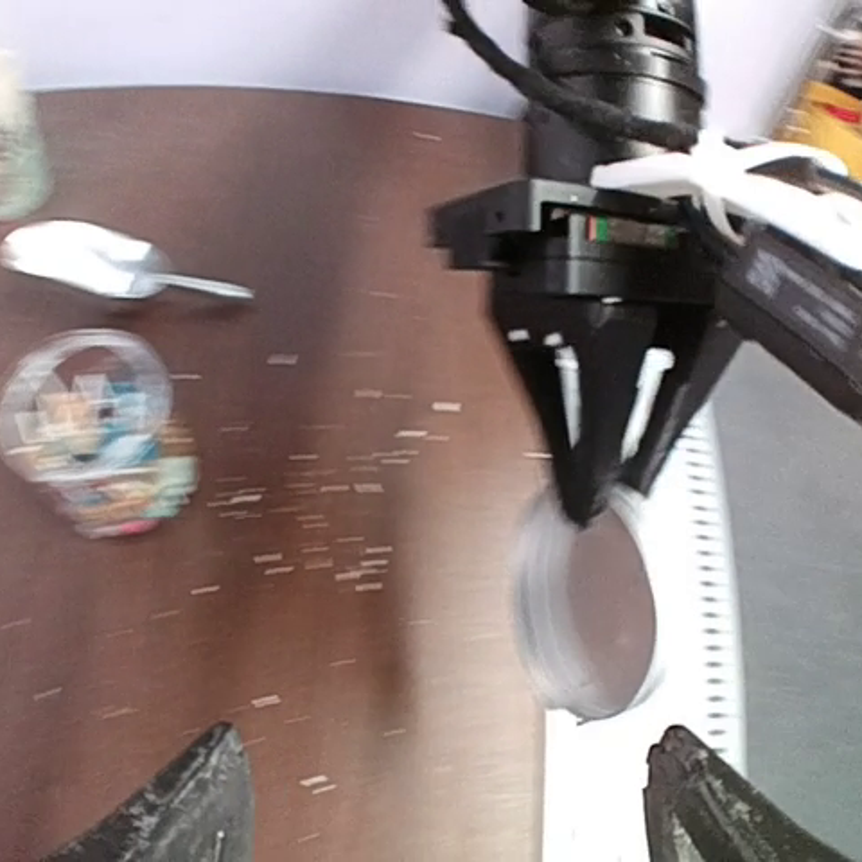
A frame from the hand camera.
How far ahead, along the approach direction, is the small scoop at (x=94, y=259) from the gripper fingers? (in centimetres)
32 centimetres

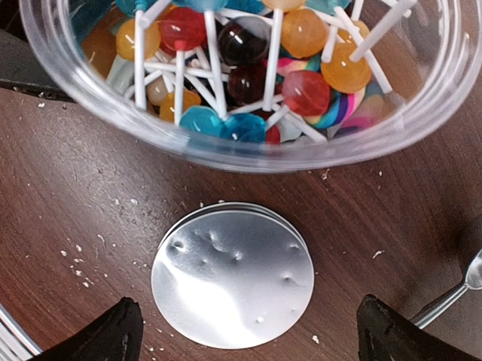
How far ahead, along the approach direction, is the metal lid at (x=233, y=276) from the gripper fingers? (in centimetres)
3 centimetres

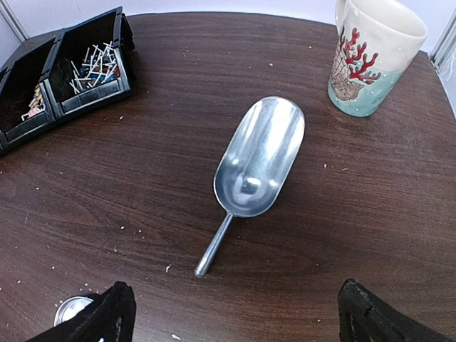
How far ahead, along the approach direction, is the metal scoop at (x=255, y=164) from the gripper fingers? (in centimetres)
14 centimetres

